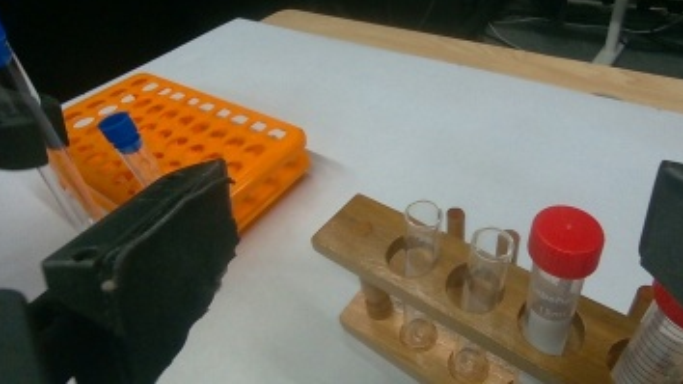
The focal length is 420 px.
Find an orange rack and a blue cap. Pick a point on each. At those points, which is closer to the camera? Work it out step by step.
Orange rack: pixel (195, 128), depth: about 35.1 cm
Blue cap: pixel (116, 126), depth: about 21.8 cm
Comparison: 21.8 < 35.1
Answer: blue cap
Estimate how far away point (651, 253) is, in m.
0.082
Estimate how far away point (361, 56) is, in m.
0.516
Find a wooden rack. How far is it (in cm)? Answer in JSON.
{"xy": [357, 240], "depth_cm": 18.8}
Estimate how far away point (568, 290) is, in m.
0.128
